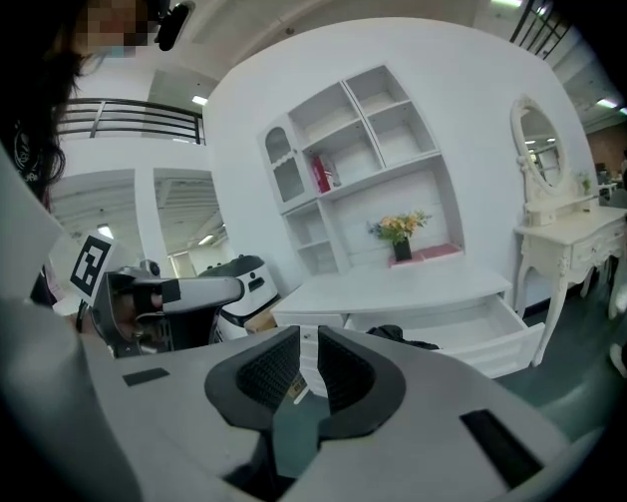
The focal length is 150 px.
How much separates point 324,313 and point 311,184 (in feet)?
2.289

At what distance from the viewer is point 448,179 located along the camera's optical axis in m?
0.547

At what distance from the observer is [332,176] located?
87.2 centimetres

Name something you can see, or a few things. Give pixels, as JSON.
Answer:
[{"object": "umbrella", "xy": [401, 338]}]

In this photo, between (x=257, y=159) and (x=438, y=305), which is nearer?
(x=438, y=305)

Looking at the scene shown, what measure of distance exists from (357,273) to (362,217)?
1.279 feet

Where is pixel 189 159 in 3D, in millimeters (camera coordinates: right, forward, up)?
(-1557, 1404, 1151)

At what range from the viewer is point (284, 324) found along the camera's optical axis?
724 mm

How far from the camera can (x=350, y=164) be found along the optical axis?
93.3 cm

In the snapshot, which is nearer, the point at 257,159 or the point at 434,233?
the point at 434,233

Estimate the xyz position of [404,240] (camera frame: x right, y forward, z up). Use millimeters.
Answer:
(486, 735, 58)

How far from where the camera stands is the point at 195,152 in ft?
4.805

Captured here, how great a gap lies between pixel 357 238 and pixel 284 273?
0.786 meters

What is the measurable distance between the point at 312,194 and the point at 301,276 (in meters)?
0.771

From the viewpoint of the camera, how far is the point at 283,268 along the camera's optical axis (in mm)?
1438

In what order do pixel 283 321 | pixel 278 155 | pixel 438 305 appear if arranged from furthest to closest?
pixel 278 155, pixel 283 321, pixel 438 305

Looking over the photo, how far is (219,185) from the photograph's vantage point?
5.344 ft

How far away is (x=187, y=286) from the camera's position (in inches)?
4.65
